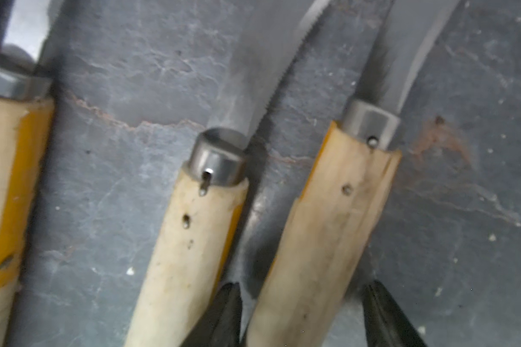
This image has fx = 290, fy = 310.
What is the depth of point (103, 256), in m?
0.109
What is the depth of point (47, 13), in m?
0.086
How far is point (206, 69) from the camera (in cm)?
9.1
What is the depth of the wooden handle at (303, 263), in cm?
7.8
